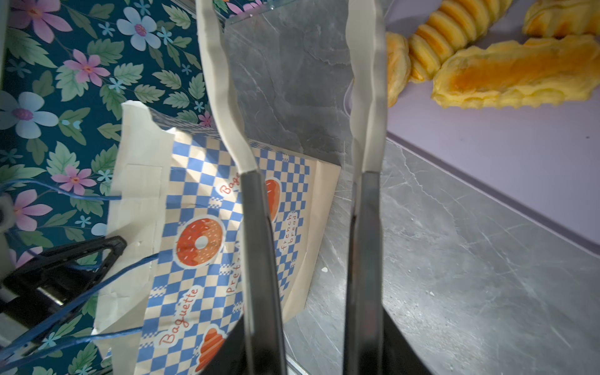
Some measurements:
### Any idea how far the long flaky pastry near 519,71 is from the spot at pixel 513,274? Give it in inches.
~8.6 in

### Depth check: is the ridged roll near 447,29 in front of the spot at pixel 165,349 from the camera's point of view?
no

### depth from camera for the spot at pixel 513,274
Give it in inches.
That's 9.9 in.

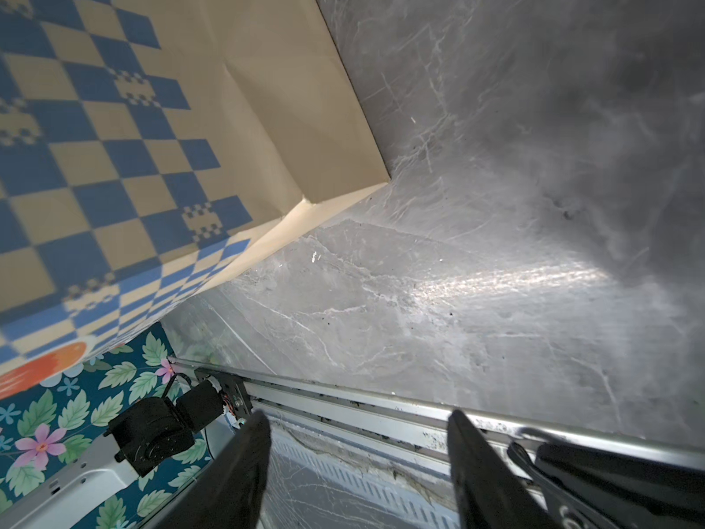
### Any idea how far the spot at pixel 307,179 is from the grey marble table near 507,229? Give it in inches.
~4.0 in

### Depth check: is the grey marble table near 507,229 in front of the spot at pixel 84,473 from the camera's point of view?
yes

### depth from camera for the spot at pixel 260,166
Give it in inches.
That's 4.9 in.

